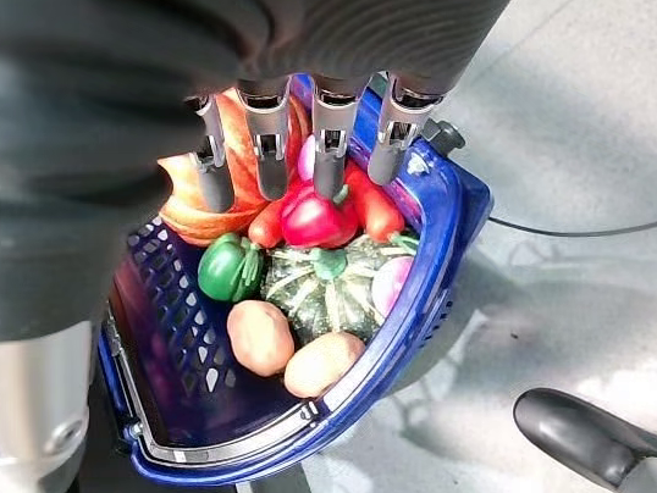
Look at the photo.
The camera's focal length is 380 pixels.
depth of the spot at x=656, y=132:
55cm.
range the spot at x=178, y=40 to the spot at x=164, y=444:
29cm.
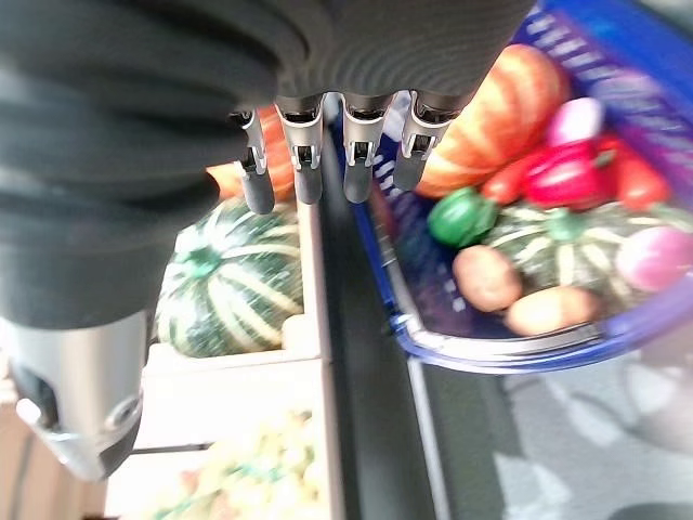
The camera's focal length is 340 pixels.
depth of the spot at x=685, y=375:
47cm.
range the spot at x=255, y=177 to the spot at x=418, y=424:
68cm.
